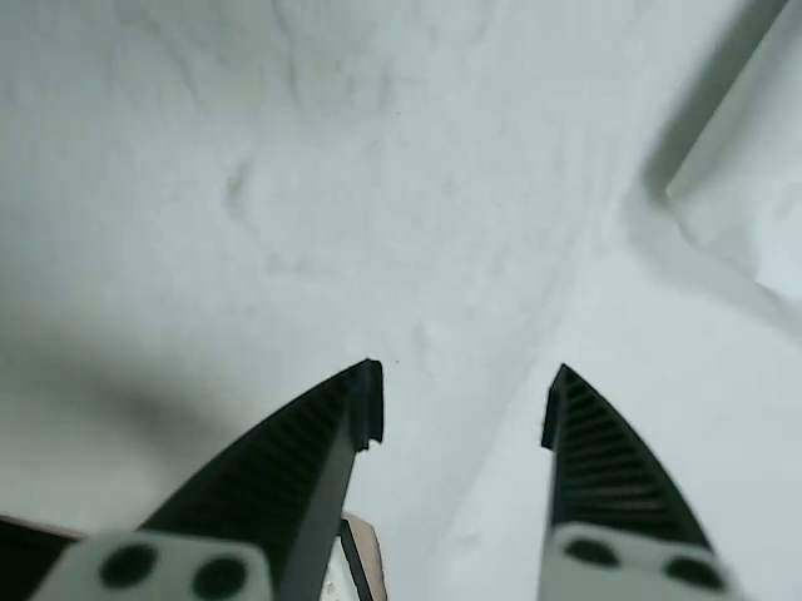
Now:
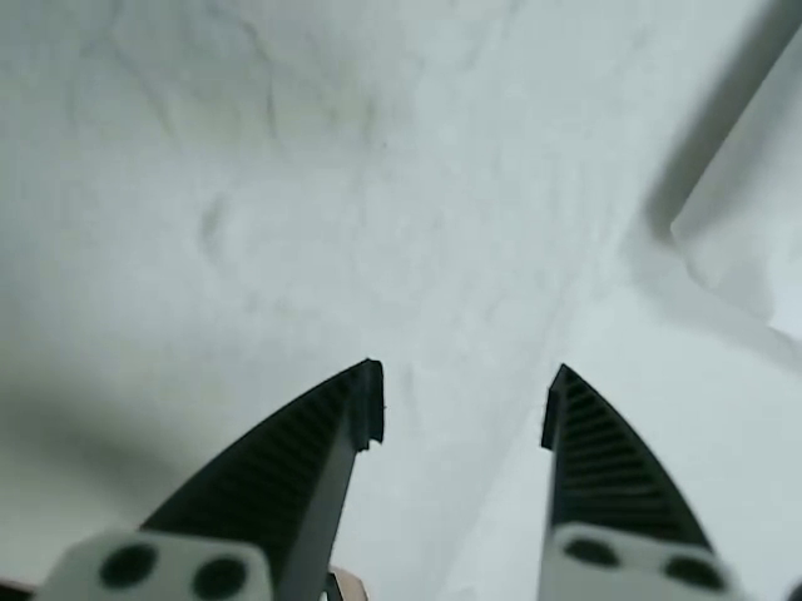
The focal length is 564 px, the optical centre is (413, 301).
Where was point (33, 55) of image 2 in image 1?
[69, 25]
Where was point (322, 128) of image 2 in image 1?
[340, 95]
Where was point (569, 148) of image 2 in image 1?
[572, 115]
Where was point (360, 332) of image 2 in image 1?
[374, 290]
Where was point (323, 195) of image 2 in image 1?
[341, 160]
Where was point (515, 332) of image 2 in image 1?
[519, 291]
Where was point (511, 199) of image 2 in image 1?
[517, 164]
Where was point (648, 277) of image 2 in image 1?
[645, 239]
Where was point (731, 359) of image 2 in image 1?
[721, 318]
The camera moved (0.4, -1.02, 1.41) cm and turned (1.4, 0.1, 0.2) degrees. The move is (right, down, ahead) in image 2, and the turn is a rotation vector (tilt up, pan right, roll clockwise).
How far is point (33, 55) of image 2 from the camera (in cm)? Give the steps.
Match in image 1: (69, 25)
Lens distortion: small
With the camera's turn undone = (69, 25) rotated by (-1.4, -0.1, -0.2) degrees = (71, 43)
Parallax in x = 71 - 33 = 38 px
Pixels from centre = 71 - 413 = -342 px
Depth = (focal length × move right - pixels from centre × move ahead) / parallax = (564 × 0.4 - (-342) × 1.41) / 38 = (225.6 - (-482.22)) / 38 = 707.82 / 38 = 18.6 cm
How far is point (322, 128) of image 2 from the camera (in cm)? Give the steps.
Match in image 1: (340, 95)
Lens distortion: small
With the camera's turn undone = (340, 95) rotated by (-1.4, -0.1, -0.2) degrees = (339, 111)
Parallax in x = 339 - 322 = 17 px
Pixels from centre = 339 - 413 = -74 px
Depth = (focal length × move right - pixels from centre × move ahead) / parallax = (564 × 0.4 - (-74) × 1.41) / 17 = (225.6 - (-104.34)) / 17 = 329.94 / 17 = 19.4 cm
